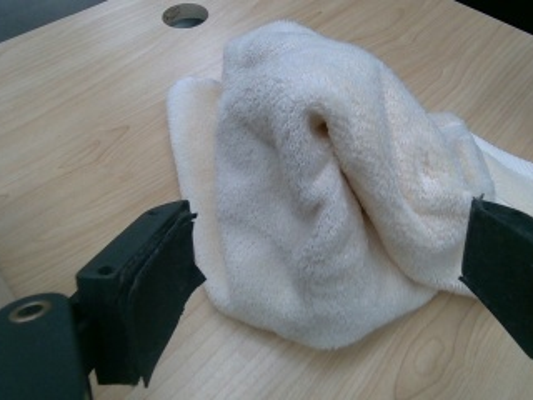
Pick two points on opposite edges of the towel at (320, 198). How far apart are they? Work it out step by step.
Real span ≈ 25.9 cm
Edges: (168, 101), (469, 292)
Span in the image = sqrt((469 - 168)^2 + (292 - 101)^2) = 356 px
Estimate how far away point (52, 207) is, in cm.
25.5
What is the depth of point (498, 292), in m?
0.083
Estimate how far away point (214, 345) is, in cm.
20.6
